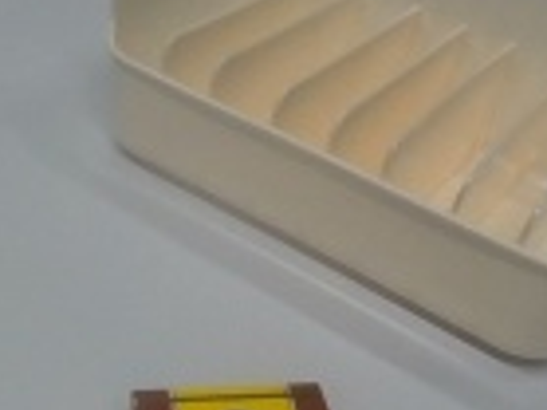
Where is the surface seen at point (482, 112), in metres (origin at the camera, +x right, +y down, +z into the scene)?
(0.092, -0.040, 0.403)

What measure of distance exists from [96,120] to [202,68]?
0.247ft

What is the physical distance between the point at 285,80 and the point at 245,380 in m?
0.142

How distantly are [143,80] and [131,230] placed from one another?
61mm

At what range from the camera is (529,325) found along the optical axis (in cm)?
30.7

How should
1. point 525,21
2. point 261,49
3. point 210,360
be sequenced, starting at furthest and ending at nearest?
1. point 525,21
2. point 261,49
3. point 210,360

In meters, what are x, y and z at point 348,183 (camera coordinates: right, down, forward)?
(0.026, -0.007, 0.319)

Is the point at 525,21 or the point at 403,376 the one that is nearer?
the point at 403,376

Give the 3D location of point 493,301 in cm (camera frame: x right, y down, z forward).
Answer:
(7.6, 3.4, 31.0)

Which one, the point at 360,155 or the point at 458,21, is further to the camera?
the point at 458,21

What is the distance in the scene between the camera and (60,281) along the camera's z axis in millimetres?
313

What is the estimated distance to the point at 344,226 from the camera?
1.090 feet

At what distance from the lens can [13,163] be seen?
36.8 centimetres

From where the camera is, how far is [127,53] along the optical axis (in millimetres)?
378

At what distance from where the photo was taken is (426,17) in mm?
420

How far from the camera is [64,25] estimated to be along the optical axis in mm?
486

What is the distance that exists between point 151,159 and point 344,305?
0.108m

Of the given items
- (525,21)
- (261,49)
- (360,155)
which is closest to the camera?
(360,155)

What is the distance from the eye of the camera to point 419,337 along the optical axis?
0.327 m

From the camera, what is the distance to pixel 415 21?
41.5 cm

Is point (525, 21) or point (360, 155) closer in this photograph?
point (360, 155)

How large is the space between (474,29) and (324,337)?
0.174 metres

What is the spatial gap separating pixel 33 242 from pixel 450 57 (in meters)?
0.199
